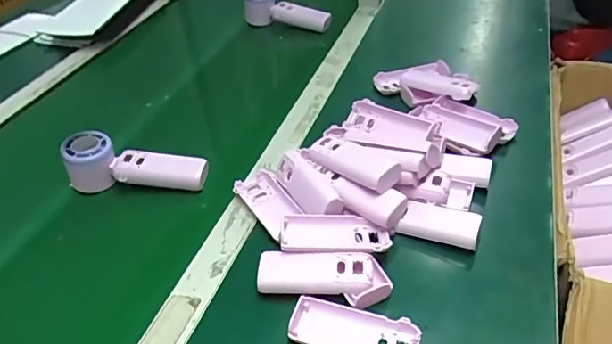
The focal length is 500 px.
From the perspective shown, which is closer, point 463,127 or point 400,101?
point 463,127

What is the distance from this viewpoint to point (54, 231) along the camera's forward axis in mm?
594

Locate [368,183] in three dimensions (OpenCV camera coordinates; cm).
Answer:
(6.2, 1.1, 49.3)

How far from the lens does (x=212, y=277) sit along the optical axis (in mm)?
483

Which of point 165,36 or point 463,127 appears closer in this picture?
point 463,127

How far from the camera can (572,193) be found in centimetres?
63.8

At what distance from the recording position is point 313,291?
0.45 meters

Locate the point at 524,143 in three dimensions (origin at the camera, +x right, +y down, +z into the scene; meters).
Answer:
(0.269, -0.036, 0.612)

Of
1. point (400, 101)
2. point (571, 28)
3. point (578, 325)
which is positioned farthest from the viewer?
point (571, 28)

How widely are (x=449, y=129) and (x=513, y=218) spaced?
13.5 centimetres

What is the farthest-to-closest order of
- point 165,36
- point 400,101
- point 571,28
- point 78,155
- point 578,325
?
1. point 571,28
2. point 165,36
3. point 400,101
4. point 78,155
5. point 578,325

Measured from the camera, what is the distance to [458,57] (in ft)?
2.66

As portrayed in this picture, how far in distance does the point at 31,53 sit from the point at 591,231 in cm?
96.9

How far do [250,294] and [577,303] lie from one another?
1.003ft

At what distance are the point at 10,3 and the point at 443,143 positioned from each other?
1.16 metres

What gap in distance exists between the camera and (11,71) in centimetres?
96.2

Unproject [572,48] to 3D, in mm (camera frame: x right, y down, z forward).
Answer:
(737, -342, 1376)

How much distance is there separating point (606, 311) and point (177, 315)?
390 mm

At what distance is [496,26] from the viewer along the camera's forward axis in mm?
844

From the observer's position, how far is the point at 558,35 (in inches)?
52.01

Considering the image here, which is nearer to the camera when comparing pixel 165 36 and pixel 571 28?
pixel 165 36

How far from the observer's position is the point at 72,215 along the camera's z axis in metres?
0.59

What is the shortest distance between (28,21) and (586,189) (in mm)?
1015
